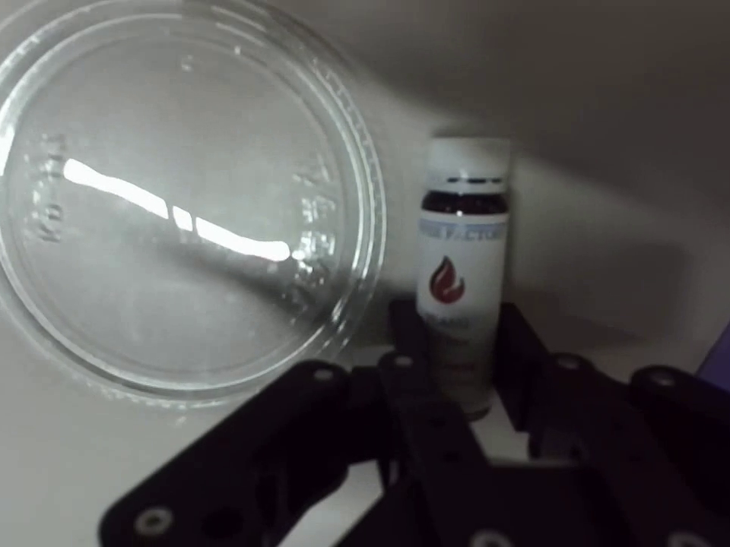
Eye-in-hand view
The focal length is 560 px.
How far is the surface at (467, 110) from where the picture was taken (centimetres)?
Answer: 16.2 centimetres, roughly.
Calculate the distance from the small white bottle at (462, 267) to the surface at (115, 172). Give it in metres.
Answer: Close to 0.103 metres.
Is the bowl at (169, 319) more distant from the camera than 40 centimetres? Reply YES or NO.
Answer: NO
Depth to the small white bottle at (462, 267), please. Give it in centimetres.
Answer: I'd say 14.9 centimetres.
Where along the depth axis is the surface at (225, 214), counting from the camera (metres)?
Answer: 0.165 metres from the camera.
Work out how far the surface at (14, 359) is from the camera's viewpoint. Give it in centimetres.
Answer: Roughly 17.2 centimetres.
